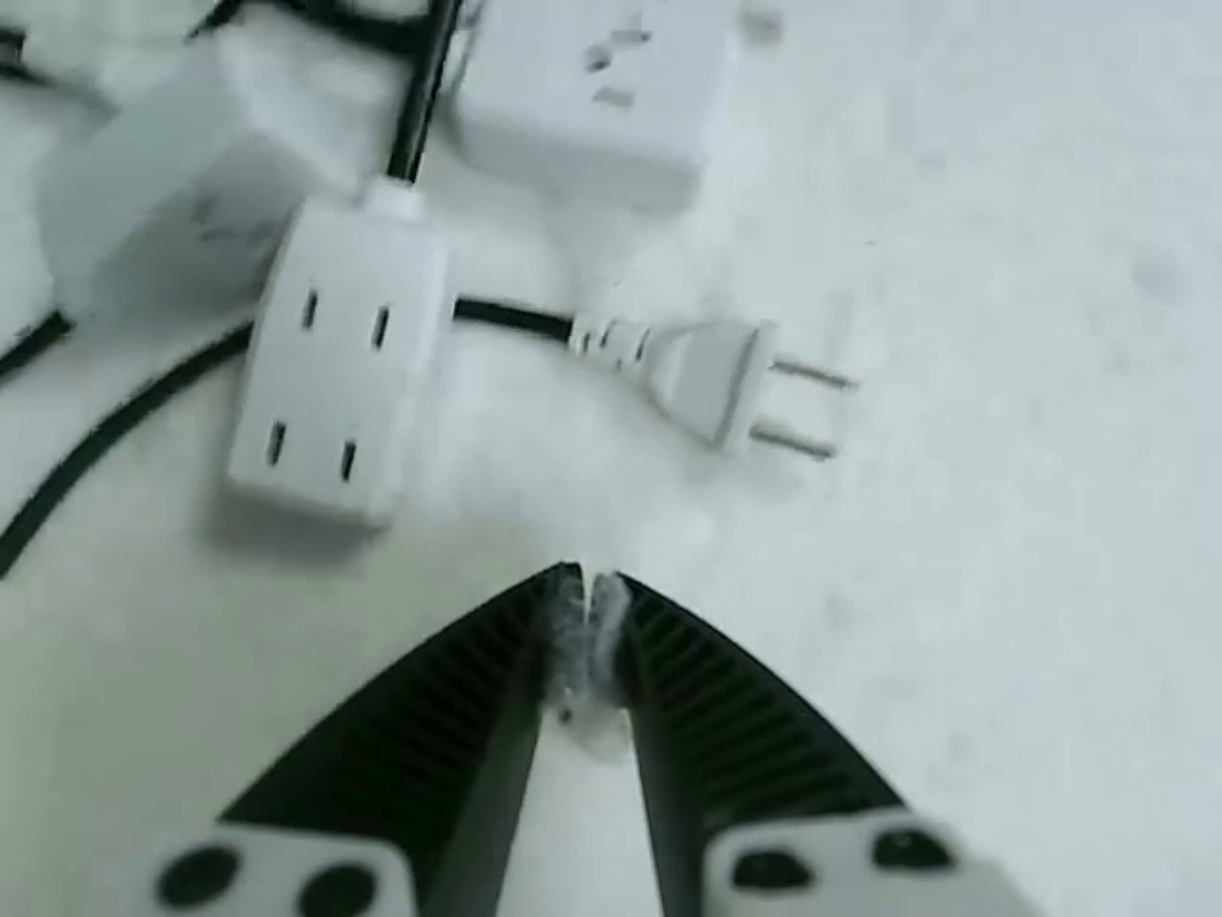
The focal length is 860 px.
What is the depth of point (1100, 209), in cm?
16.8
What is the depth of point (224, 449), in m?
0.162
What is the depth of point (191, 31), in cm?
17.4
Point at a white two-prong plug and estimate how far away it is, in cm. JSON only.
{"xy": [707, 371], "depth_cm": 16.4}
